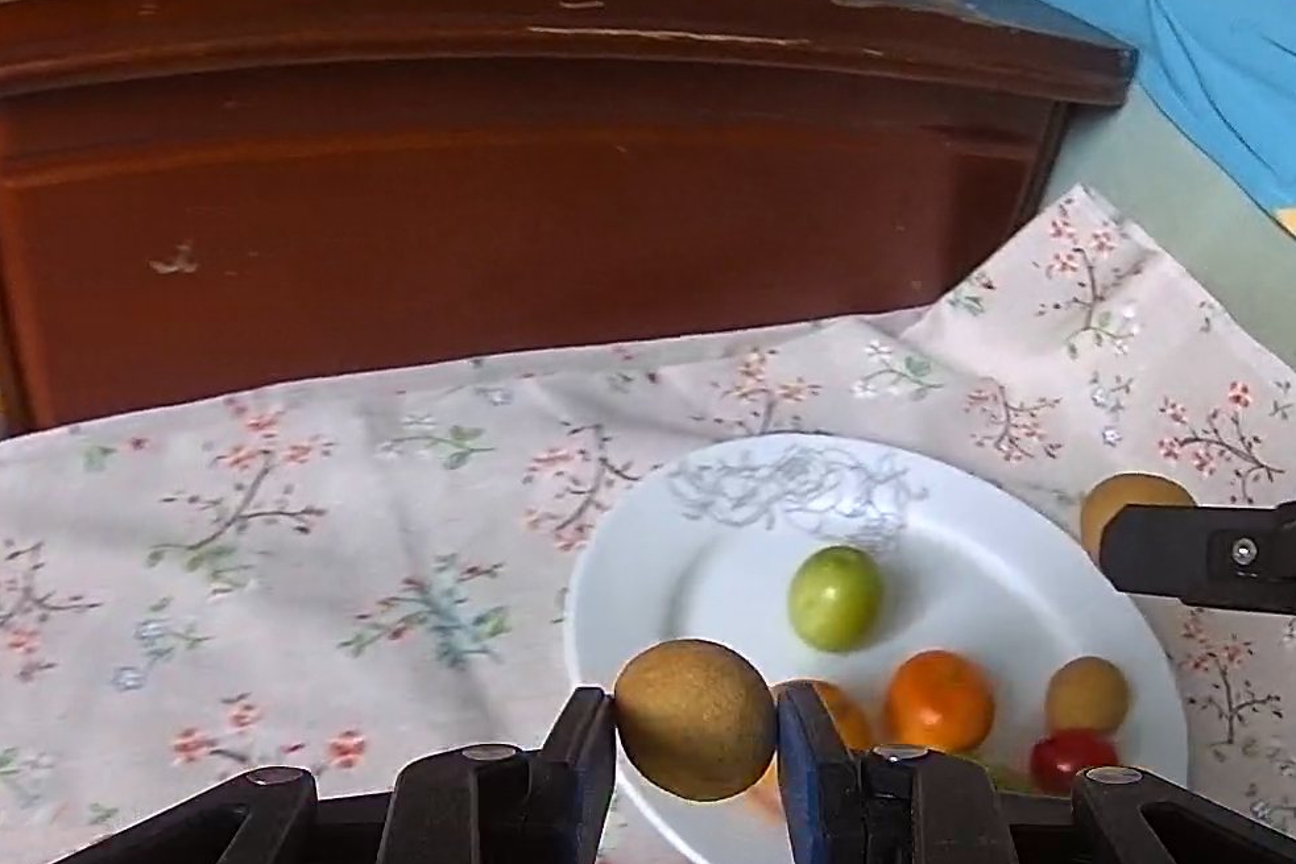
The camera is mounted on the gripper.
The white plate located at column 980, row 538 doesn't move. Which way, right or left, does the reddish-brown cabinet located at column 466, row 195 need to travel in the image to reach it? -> right
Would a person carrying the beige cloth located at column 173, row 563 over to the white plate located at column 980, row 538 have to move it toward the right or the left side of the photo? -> right
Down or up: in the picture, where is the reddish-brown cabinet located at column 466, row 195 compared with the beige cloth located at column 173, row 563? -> up
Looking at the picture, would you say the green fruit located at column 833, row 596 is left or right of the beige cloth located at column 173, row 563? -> right
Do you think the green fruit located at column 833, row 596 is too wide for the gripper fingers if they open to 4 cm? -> no
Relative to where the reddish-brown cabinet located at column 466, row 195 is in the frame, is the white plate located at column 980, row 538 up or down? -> down
